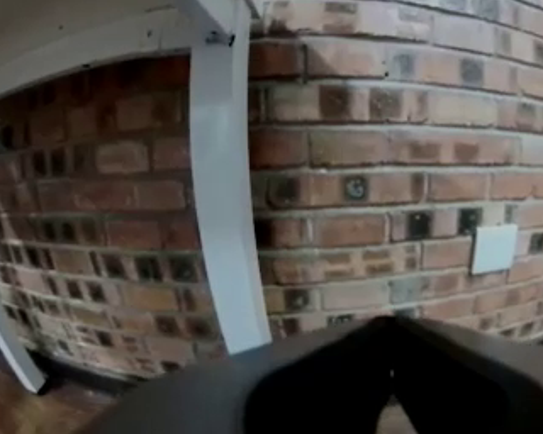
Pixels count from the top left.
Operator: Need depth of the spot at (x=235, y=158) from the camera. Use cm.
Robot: 27.5 cm
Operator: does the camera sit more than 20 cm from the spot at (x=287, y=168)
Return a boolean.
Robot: True
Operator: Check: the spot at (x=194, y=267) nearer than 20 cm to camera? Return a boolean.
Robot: False
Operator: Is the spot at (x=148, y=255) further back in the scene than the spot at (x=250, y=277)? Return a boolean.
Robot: True
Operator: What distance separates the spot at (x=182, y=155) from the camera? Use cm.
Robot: 37.2 cm
